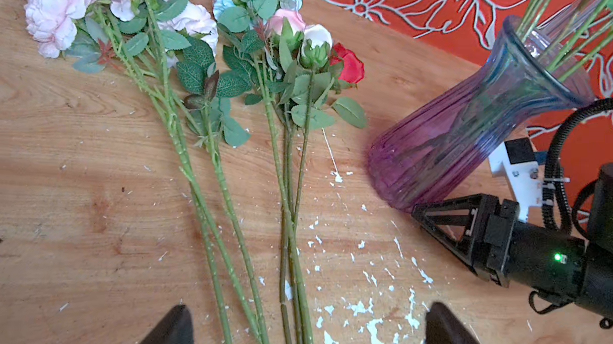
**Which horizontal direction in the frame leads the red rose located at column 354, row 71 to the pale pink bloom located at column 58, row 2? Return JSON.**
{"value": "left"}

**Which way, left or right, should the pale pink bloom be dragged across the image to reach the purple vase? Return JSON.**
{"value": "right"}

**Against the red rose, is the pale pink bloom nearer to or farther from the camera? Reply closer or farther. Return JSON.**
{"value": "closer"}

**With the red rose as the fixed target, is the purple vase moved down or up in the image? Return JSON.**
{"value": "up"}

